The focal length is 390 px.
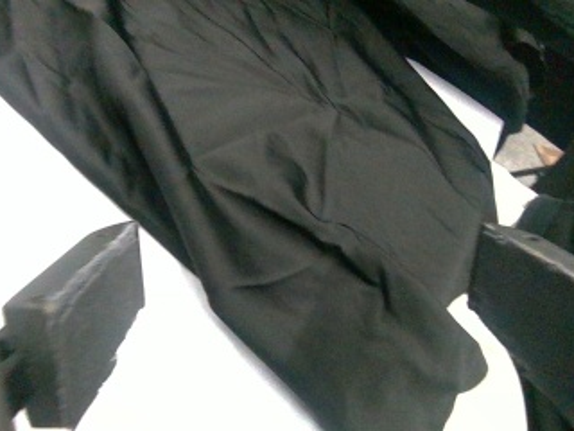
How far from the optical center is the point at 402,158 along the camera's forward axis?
0.179 m

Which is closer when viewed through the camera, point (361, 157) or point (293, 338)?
point (293, 338)

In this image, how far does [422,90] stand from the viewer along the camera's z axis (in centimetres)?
21.3

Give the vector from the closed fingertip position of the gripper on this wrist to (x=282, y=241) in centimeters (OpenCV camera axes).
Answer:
(-0.7, 0.1, 1.5)

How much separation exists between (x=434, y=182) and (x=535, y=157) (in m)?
1.523

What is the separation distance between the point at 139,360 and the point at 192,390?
1.7 centimetres

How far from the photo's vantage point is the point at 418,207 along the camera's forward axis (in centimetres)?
17.1

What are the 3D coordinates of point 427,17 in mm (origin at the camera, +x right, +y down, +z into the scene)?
(90, -127, 252)

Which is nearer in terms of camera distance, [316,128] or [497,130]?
[316,128]

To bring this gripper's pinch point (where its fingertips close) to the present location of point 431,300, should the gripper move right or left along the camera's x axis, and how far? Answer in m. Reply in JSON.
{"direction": "right", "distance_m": 0.048}

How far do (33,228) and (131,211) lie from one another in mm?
27

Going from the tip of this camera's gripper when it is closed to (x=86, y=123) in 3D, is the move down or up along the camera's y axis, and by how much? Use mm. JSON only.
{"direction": "up", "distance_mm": 39}

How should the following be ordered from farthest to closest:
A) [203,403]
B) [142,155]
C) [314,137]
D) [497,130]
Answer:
[497,130]
[314,137]
[142,155]
[203,403]

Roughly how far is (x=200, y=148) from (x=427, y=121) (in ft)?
0.405

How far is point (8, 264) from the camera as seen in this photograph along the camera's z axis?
99 mm

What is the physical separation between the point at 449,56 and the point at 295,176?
159 mm

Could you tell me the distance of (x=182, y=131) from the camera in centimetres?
14.1

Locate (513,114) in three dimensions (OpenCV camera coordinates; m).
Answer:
(0.151, -0.068, 0.264)

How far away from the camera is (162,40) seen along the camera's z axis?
0.534 feet

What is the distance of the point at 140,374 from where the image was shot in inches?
3.98

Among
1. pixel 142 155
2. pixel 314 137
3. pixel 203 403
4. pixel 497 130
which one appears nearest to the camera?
pixel 203 403

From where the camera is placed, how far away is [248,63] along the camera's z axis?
0.576ft

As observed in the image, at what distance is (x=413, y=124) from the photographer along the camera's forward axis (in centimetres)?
19.4

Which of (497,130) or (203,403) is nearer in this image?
(203,403)

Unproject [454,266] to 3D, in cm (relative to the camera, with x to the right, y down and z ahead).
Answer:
(6.9, 2.1, 16.3)

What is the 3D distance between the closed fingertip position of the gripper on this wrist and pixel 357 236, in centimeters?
3.7

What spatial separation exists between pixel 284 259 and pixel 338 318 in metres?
0.027
